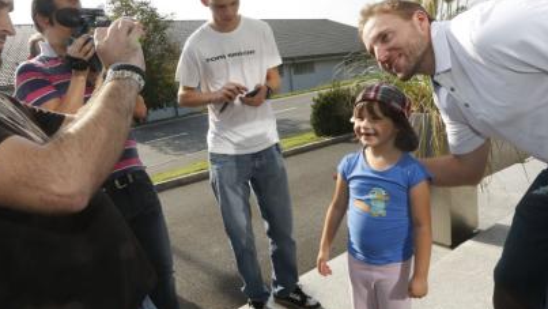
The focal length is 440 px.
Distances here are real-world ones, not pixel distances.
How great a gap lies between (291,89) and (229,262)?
32.1 metres

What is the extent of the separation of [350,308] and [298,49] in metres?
36.1

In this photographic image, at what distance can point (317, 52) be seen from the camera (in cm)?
3873

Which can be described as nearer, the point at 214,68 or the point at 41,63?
the point at 41,63

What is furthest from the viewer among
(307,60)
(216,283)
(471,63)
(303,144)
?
(307,60)

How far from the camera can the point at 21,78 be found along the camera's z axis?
7.64 feet

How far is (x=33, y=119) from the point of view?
5.64ft

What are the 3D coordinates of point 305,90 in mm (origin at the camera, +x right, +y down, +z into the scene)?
(2319, -4832, 33307)

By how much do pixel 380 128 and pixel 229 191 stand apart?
121cm

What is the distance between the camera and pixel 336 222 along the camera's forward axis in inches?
98.8

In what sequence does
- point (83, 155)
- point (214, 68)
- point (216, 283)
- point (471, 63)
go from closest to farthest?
point (83, 155), point (471, 63), point (214, 68), point (216, 283)

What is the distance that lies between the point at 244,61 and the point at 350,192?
1317 millimetres

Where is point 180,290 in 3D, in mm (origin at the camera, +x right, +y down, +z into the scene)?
(-846, 1213, 4028)

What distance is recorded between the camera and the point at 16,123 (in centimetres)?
135

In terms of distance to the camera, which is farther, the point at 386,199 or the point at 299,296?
the point at 299,296

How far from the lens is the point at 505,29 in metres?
1.56

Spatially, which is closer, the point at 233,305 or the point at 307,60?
the point at 233,305

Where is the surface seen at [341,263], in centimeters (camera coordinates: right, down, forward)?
(58, 93, 393)

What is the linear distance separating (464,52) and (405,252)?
101 cm

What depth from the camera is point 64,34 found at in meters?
2.37

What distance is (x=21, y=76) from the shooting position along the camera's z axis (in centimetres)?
233

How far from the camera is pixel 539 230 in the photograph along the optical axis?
79.2 inches

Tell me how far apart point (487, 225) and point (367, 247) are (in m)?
2.64
